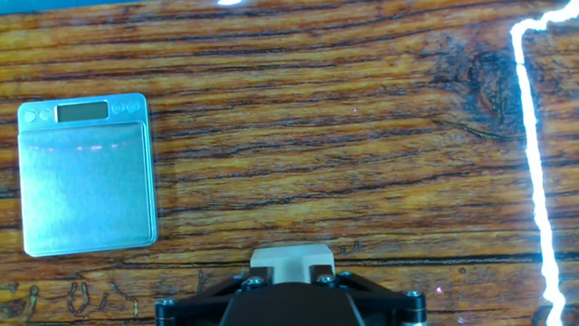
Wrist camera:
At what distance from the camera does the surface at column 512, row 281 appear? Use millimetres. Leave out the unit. 348
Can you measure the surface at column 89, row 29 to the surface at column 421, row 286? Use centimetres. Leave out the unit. 35.9
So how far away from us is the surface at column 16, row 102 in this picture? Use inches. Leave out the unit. 13.7
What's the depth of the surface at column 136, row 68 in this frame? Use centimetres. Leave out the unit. 35.2
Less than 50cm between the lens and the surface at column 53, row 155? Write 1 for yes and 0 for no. 1
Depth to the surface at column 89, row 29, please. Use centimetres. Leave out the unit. 35.3
